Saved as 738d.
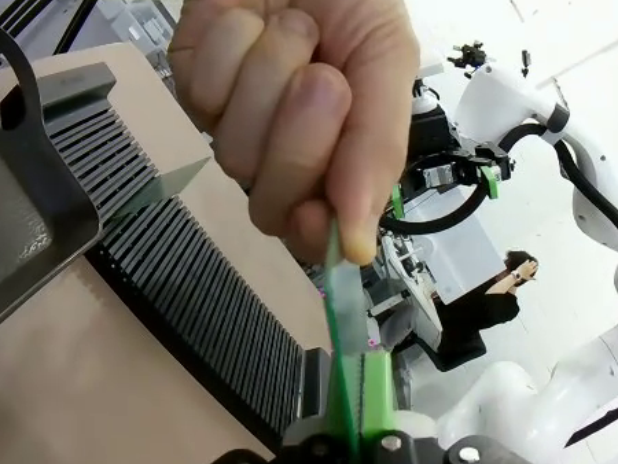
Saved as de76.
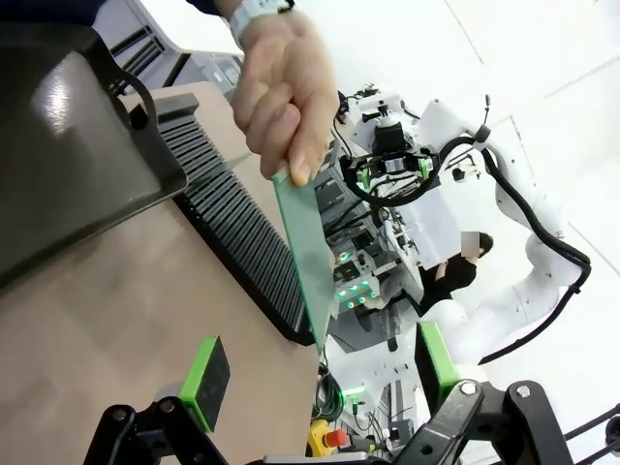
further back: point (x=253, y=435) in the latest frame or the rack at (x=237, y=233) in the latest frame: The rack at (x=237, y=233) in the latest frame.
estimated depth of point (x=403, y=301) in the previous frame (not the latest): 273.4 centimetres.
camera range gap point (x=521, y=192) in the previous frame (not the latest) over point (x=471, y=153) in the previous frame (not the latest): 397.1 centimetres.
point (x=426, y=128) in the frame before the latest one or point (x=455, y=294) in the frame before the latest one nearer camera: Point (x=426, y=128) in the frame before the latest one.
